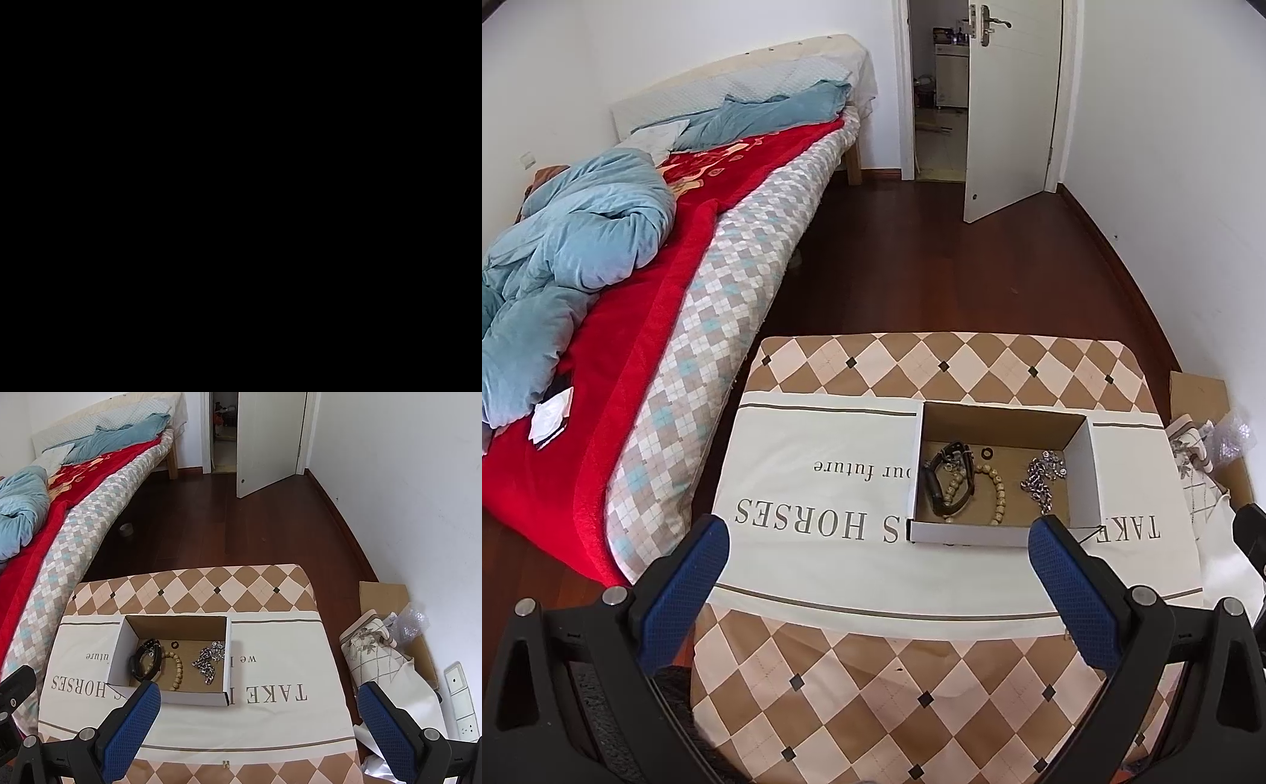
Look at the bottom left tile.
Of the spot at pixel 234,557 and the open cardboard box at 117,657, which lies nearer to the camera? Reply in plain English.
The open cardboard box at 117,657, it seems.
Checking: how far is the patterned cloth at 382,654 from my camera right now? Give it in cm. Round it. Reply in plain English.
63 cm or so.
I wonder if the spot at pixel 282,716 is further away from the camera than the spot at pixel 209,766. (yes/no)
yes
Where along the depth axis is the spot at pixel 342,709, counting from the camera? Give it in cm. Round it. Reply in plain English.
Close to 32 cm.
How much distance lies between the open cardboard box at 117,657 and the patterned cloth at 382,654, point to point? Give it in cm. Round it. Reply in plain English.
It comes to 72 cm.
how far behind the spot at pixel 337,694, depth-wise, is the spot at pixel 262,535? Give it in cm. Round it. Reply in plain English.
Depth difference is 102 cm.
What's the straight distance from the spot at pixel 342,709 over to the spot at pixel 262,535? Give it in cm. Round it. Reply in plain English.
Roughly 116 cm in a straight line.
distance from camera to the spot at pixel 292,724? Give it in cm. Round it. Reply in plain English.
31 cm.
